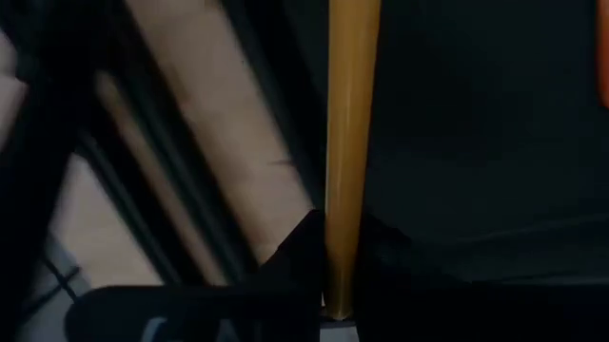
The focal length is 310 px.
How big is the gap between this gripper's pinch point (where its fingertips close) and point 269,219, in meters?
0.10

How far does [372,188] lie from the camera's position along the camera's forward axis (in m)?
0.18

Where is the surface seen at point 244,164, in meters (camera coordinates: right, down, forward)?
(-0.039, -0.006, 0.192)

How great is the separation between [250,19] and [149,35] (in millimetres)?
69

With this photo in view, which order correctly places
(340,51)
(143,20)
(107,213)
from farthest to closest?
(107,213)
(143,20)
(340,51)

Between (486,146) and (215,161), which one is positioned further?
(215,161)

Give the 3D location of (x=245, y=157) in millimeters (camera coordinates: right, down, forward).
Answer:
(-37, -10, 190)

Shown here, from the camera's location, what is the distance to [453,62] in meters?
0.14

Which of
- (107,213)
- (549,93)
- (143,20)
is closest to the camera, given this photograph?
(549,93)

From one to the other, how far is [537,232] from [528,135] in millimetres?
56

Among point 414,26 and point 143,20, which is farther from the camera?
point 143,20

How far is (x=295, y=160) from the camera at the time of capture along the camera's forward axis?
16.2cm

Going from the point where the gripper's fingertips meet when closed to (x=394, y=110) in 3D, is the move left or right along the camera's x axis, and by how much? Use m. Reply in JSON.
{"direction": "right", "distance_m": 0.035}

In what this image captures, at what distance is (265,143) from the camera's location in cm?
18.2

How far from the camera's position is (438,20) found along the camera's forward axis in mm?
135

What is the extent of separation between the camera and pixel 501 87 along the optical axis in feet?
0.46

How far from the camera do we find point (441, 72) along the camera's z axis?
0.14 meters

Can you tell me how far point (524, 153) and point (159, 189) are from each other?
0.703 feet

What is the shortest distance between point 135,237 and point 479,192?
22.6 centimetres

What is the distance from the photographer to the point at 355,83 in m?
0.06

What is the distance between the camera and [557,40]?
0.13m

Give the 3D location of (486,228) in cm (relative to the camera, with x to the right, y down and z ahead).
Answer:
(10.0, 3.0, 16.9)

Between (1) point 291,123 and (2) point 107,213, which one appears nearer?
(1) point 291,123

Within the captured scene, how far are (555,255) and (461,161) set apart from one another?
7.5 centimetres

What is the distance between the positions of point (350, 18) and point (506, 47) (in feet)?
0.37

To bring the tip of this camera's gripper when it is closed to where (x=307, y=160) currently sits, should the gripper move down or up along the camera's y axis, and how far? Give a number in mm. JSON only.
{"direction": "up", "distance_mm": 26}

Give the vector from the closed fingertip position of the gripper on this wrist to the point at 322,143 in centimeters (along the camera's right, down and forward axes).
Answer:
(-0.2, -3.5, 5.9)
